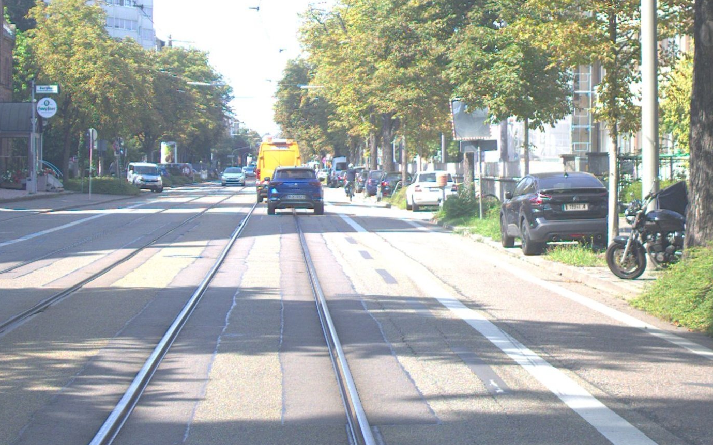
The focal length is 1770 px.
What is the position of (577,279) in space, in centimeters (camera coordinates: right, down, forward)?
(315, 80, 2543)

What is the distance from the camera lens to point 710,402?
38.2 ft

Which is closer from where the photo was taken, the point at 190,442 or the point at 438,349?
the point at 190,442

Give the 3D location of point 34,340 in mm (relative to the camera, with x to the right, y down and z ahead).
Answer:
(-2706, 987, 14830)

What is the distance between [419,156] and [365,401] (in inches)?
2655

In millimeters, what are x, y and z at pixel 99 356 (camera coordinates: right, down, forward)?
(-1988, 1035, 13647)

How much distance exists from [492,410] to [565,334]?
17.2ft

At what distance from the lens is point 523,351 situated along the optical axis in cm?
1443

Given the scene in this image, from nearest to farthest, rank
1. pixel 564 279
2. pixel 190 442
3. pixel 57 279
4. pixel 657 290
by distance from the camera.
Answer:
pixel 190 442 < pixel 657 290 < pixel 57 279 < pixel 564 279

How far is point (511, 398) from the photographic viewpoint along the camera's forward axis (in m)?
11.4

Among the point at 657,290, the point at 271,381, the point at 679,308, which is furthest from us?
the point at 657,290

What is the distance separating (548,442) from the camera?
385 inches

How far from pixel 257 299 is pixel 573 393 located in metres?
8.12

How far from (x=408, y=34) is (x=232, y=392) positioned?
39.3 metres

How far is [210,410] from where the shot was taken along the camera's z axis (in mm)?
10890

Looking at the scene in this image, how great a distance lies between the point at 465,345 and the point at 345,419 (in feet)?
14.4

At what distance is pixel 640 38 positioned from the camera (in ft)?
95.7

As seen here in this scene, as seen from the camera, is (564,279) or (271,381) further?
(564,279)

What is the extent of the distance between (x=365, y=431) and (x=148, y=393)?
2299 millimetres

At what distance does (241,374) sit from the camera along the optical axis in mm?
12759

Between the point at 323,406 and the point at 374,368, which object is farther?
the point at 374,368

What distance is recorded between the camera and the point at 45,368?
41.7 ft

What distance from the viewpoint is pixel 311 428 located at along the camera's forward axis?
33.3 feet
